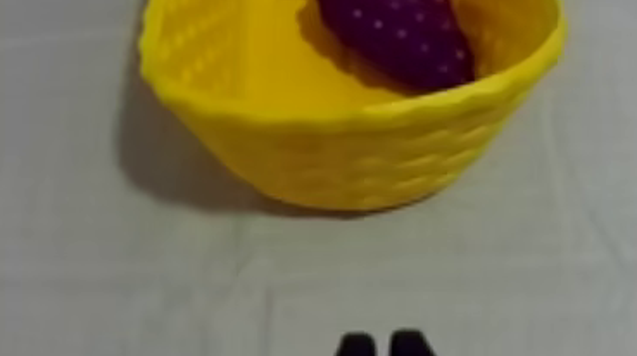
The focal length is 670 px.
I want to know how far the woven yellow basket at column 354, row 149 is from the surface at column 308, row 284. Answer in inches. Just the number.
3.8
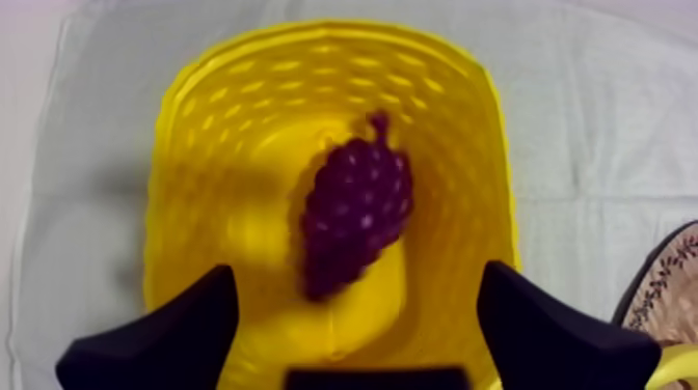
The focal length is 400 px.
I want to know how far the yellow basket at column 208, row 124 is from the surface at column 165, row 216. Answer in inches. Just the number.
3.0
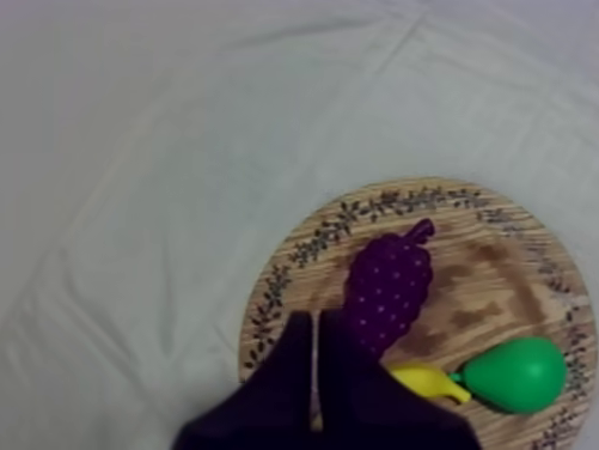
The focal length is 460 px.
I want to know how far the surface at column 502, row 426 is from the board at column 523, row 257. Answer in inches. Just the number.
6.0
